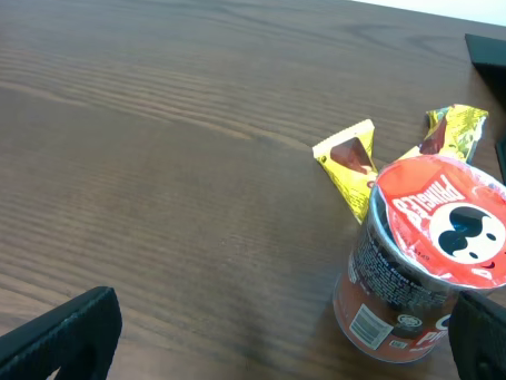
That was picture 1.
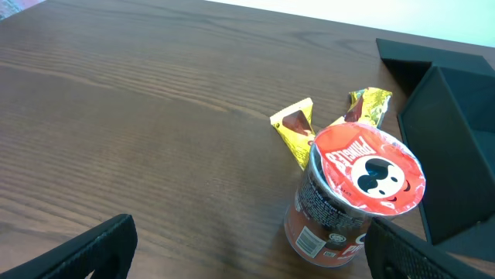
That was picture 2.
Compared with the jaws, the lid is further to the right in the image.
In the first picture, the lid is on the right.
